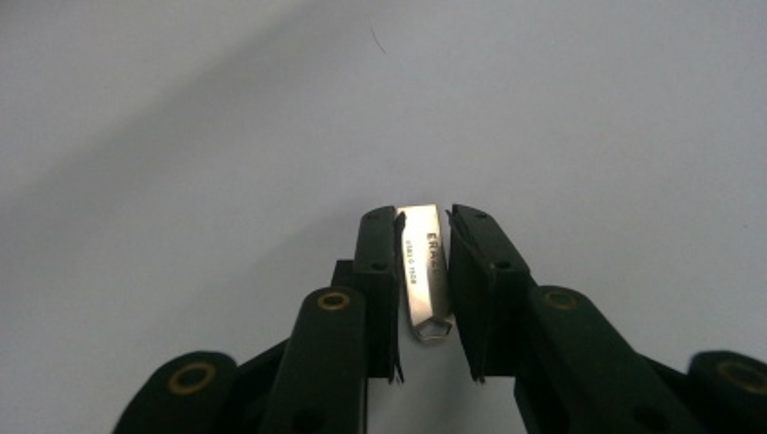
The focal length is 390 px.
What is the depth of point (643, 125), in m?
0.132
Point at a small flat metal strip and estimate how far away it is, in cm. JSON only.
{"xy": [422, 263], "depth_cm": 9.3}
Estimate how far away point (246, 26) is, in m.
0.138
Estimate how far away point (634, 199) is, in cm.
12.3
